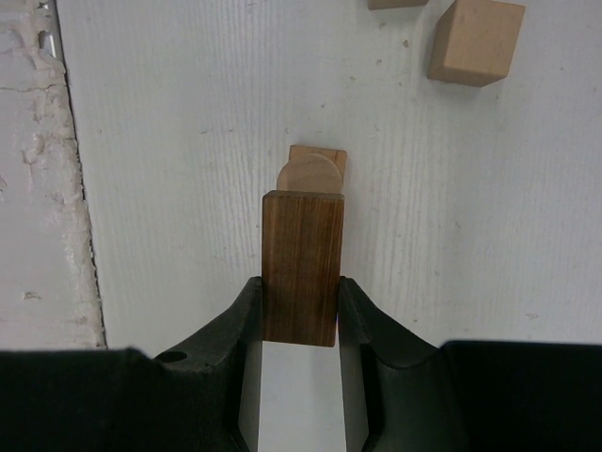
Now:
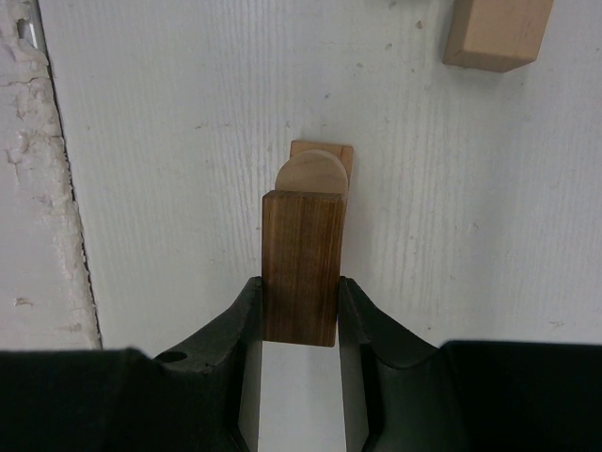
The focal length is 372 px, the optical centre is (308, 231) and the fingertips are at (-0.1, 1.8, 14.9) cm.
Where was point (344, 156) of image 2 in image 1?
[338, 160]
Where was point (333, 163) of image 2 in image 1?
[330, 165]
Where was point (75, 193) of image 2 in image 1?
[85, 192]
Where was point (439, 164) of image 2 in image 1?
[424, 168]
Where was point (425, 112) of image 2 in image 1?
[411, 121]
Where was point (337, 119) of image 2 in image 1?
[331, 126]
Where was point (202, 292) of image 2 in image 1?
[203, 286]
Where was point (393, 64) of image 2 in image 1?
[382, 78]
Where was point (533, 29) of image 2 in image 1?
[504, 49]
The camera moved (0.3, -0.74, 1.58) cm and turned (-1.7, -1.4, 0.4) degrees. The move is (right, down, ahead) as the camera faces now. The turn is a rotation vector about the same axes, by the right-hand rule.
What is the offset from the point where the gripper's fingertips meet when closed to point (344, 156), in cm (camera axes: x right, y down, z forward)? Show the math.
Same point in image 1: (338, 160)
Lens distortion: small
Without the rotation = (338, 160) rotated by (1.7, 1.4, -0.4) degrees = (347, 148)
Disparity in y = 148 - 156 = -8 px, too small to triangulate
Estimated depth ≈ 17.7 cm
Right of the camera = (x - centre x) × depth / focal length = (344 - 308) × 17.7 / 372 = 1.7 cm
Down from the camera = (y - centre y) × depth / focal length = (156 - 231) × 17.7 / 372 = -3.6 cm
Offset = (right, down, depth) - fingertips = (1.7, -3.6, 17.7) - (-0.1, 1.8, 14.9) = (1.8, -5.4, 2.8) cm
Between the fingers? no
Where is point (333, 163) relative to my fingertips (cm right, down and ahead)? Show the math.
Same point in image 1: (330, 165)
Lens distortion: small
Without the rotation = (330, 165) rotated by (1.7, 1.4, -0.4) degrees = (339, 153)
Disparity in y = 153 - 163 = -10 px
Pixels from centre = 153 - 231 = -78 px
Depth = (focal length × move down - pixels from centre × move ahead) / disparity = (372 × (-0.74) - (-78) × 1.58) / (-10) = (-275.28 - (-123.24)) / (-10) = -152.04 / (-10) = 15.2 cm
Right of the camera = (x - centre x) × depth / focal length = (333 - 308) × 15.2 / 372 = 1.0 cm
Down from the camera = (y - centre y) × depth / focal length = (163 - 231) × 15.2 / 372 = -2.8 cm
Offset = (right, down, depth) - fingertips = (1.0, -2.8, 15.2) - (-0.1, 1.8, 14.9) = (1.1, -4.6, 0.3) cm
Between the fingers? no
